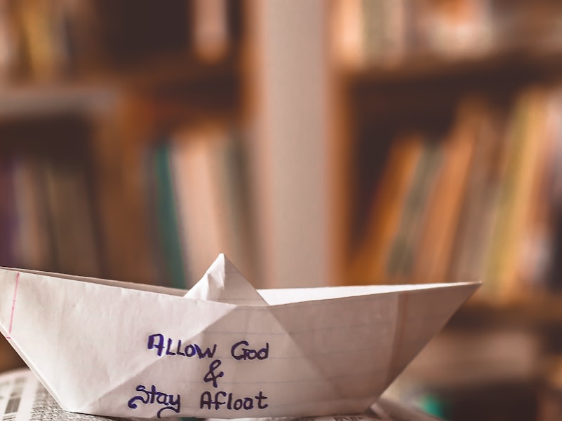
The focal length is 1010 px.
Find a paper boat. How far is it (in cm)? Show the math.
Pixel: (210, 339)
Opposite edges: (3, 335), (424, 343)
Size in the image = √((424 - 3)² + (343 - 335)²) = 421 px
Physical size ≈ 13.3 cm
Depth = focal length × physical size / size in the image = 1010 × 13.3 / 421 = 31.9 cm
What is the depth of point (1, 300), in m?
0.314
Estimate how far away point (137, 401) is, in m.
0.322
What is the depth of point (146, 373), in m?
0.318
